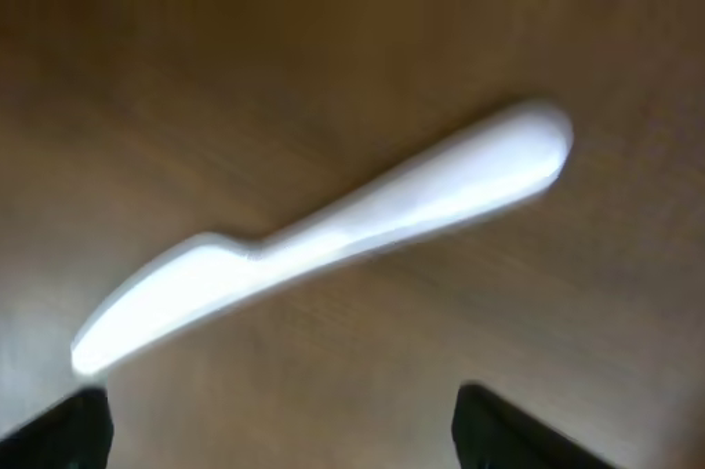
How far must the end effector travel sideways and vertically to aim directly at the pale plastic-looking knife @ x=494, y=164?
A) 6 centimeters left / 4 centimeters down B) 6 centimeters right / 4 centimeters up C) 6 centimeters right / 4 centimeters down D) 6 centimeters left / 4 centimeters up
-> B
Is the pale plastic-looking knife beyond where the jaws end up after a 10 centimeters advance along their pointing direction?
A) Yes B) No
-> B
